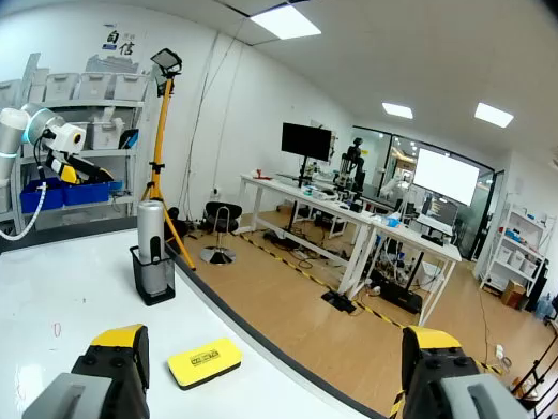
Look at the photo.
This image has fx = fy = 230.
depth at pixel (395, 219): 5 ft
more distant: pixel (267, 333) or pixel (213, 100): Pixel (213, 100)
pixel (271, 284) depth estimate: 6 ft
pixel (389, 222) z-depth: 5 ft
distance camera to pixel (348, 281): 6 ft
real distance pixel (395, 219) to pixel (213, 100): 8 ft
